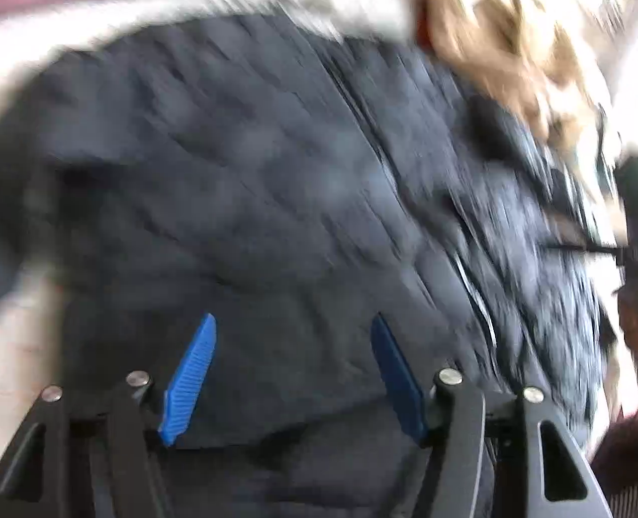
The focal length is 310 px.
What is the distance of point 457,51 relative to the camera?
1.830ft

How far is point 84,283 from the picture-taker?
0.161 meters

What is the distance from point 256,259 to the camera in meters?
0.209

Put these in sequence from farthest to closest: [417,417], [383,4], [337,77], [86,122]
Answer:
[383,4], [337,77], [86,122], [417,417]

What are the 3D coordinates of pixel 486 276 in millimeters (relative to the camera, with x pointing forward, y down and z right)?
(275, 17, 166)

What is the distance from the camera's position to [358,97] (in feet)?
1.098

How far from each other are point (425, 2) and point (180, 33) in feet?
2.144

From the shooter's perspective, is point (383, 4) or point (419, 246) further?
point (383, 4)

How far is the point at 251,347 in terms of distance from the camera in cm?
17.5

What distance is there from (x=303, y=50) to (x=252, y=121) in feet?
0.605

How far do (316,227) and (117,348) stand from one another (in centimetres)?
16.4

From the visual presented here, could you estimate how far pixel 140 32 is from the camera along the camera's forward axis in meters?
0.227

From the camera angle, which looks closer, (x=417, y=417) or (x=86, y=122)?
(x=417, y=417)

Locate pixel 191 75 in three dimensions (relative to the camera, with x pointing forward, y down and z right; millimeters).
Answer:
(237, -173, -117)

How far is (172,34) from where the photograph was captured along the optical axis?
9.76 inches

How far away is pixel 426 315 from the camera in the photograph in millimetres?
233

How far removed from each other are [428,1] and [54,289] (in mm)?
893

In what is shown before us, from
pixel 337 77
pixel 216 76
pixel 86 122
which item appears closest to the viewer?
pixel 86 122

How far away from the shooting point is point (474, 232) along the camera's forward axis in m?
0.298

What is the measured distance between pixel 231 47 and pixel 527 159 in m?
0.452

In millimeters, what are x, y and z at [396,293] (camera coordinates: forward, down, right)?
(231, 26, 59)

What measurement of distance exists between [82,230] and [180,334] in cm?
15.1

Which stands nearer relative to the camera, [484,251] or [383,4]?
[484,251]
